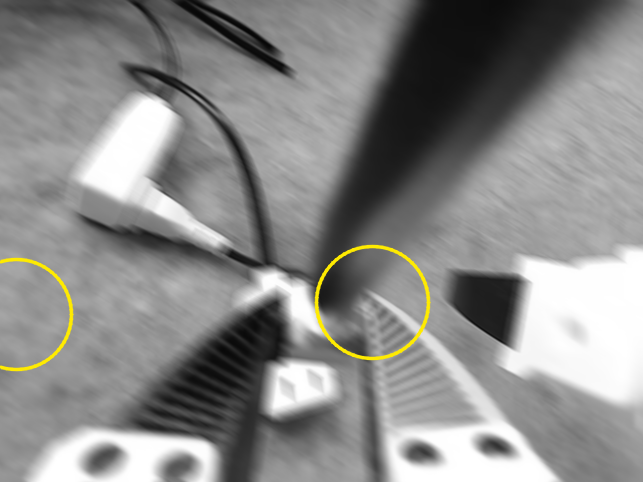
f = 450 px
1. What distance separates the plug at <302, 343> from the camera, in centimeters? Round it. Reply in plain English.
Looking through the camera, the plug at <302, 343> is about 13 cm away.
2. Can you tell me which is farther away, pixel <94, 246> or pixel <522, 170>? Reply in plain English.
In terms of distance to the camera, between pixel <94, 246> and pixel <522, 170> the larger belongs to pixel <522, 170>.
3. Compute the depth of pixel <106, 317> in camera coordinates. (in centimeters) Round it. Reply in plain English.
In this image, the depth of pixel <106, 317> is roughly 17 cm.
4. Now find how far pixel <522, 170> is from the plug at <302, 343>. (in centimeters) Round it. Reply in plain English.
The actual distance between the plug at <302, 343> and pixel <522, 170> is close to 22 cm.
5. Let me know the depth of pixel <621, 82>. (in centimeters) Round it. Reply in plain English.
Pixel <621, 82> lies at roughly 38 cm from the camera.
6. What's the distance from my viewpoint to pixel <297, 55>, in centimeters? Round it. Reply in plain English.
Pixel <297, 55> appears at a camera distance of 26 cm.
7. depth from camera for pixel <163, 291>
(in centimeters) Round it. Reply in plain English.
The camera is separated from pixel <163, 291> by 18 cm.
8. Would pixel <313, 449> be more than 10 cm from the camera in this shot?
yes
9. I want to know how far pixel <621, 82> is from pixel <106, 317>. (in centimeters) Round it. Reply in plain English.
The vector from pixel <621, 82> to pixel <106, 317> has a length of 43 cm.
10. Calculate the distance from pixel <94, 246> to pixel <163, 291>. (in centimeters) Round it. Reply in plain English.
Measured in 3D, the distance from pixel <94, 246> to pixel <163, 291> is 3 cm.
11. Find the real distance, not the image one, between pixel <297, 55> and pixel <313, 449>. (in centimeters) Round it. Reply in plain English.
distance from pixel <297, 55> to pixel <313, 449> is roughly 20 cm
